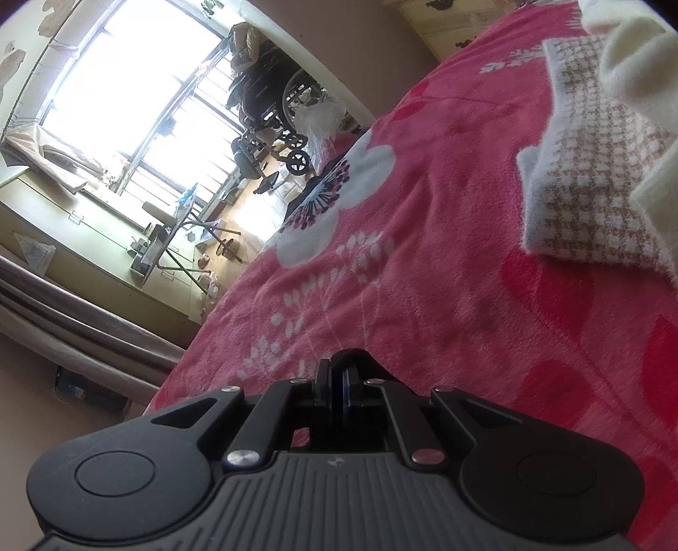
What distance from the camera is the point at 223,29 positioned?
198.3 cm

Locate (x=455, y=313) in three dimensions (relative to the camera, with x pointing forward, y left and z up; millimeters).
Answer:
(199, -78, -15)

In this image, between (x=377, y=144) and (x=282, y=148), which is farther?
(x=282, y=148)

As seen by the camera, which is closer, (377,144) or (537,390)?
(537,390)

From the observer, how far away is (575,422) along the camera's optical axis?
11.8 centimetres

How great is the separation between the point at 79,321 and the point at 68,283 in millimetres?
344

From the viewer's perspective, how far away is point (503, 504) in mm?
40

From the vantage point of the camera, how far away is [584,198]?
0.445ft

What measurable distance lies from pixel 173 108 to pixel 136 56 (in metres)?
0.708

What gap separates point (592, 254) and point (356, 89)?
1.282 metres

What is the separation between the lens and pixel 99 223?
5.684ft

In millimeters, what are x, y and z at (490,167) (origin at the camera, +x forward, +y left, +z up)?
(223, -125, 101)

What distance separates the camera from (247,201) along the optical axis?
2355mm

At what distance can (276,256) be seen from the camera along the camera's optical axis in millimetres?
388

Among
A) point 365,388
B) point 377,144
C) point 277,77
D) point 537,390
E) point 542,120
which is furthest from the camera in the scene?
point 277,77

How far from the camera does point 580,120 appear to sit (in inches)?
5.55

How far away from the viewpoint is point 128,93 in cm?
198.6

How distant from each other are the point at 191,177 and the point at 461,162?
2.944 metres

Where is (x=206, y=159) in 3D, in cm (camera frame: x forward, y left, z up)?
(259.5, 121.5, 123.2)

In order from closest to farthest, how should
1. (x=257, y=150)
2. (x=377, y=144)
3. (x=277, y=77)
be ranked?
(x=377, y=144) < (x=277, y=77) < (x=257, y=150)

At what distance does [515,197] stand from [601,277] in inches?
3.52

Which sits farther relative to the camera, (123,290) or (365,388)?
(123,290)

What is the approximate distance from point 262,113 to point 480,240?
169.0 cm
